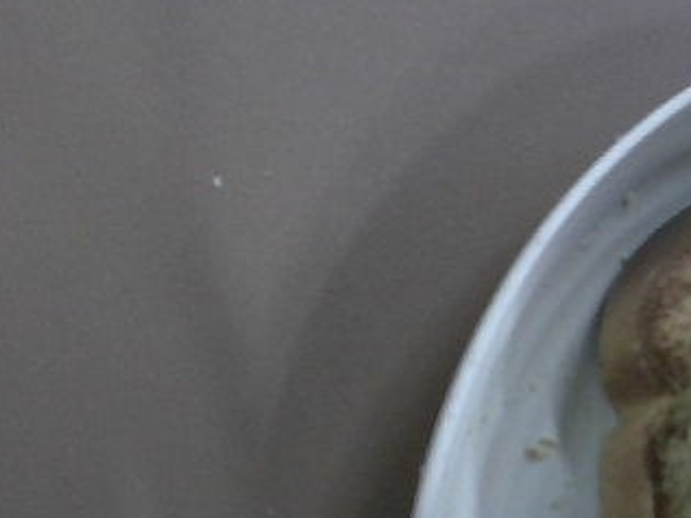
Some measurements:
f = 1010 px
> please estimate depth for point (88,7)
It's about 0.157 m away.
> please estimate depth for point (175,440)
It's about 0.157 m away.
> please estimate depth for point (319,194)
It's about 0.166 m away.
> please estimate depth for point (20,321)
It's about 0.151 m away.
